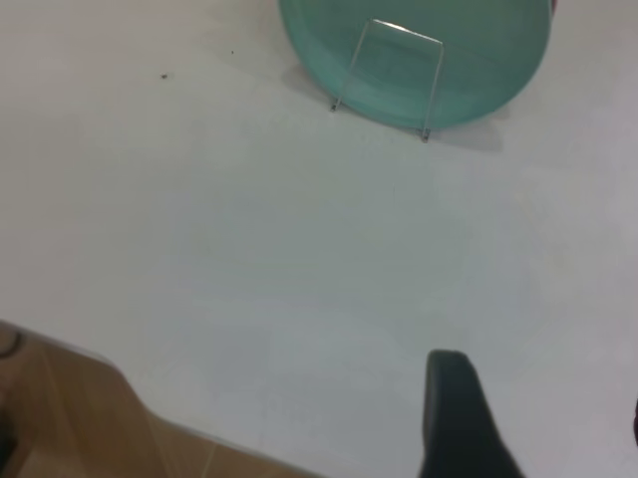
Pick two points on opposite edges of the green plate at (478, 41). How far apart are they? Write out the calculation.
Actual size ≈ 18.6 cm
Edges: (306, 70), (536, 70)
Size in pixels = 536 - 306 = 230 px
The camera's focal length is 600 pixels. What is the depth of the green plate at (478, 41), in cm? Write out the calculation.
Distance = focal length × actual size / size in pixels = 600 × 18.6 / 230 = 48.5 cm
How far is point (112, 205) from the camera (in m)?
0.477
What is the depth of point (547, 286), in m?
0.477
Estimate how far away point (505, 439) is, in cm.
42.3
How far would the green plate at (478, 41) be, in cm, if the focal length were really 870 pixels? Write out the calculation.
Distance = focal length × actual size / size in pixels = 870 × 18.6 / 230 = 70.4 cm
